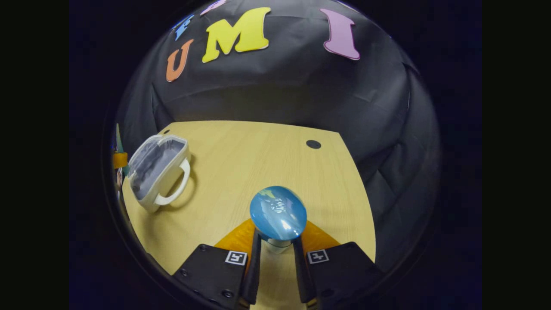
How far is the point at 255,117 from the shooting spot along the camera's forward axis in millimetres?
640

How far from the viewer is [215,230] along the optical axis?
0.246 meters

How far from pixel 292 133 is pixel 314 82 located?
0.277 metres

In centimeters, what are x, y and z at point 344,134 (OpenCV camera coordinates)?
(35.1, -18.8, 62.9)

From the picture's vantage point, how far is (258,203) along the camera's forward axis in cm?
9.5

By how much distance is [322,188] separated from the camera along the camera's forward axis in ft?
1.131

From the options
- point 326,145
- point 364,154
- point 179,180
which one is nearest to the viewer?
point 179,180

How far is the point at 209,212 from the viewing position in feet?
0.914

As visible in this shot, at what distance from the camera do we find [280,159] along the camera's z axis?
0.426 m

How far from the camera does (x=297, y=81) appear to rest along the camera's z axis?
1.586 ft

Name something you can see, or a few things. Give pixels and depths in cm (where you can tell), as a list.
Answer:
- suitcase (157, 170)
- blue cap (278, 212): 8.8 cm

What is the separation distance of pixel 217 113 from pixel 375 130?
32.30 inches

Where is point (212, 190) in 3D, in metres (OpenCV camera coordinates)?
(-0.155, 0.064, 0.330)

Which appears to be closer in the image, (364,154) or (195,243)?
(195,243)

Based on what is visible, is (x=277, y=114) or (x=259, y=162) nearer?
(x=259, y=162)

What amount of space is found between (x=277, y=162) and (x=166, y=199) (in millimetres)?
321

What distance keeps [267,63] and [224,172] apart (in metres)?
0.517

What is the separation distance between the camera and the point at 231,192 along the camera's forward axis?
0.329 m
